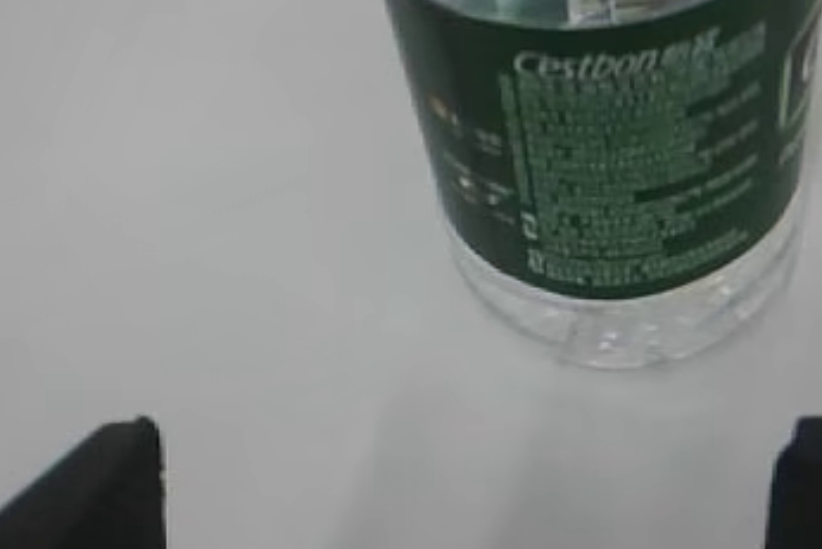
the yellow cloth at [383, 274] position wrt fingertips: Not visible.
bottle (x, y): [618, 93]
